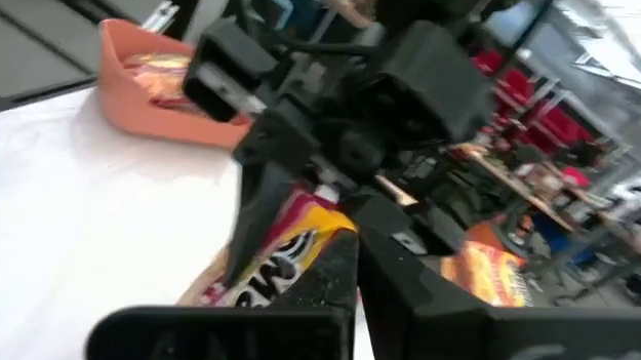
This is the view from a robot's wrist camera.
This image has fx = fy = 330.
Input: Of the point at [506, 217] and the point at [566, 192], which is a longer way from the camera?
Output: point at [566, 192]
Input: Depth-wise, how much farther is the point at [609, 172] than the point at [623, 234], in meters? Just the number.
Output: 1.02
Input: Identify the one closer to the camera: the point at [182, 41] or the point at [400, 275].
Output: point at [400, 275]
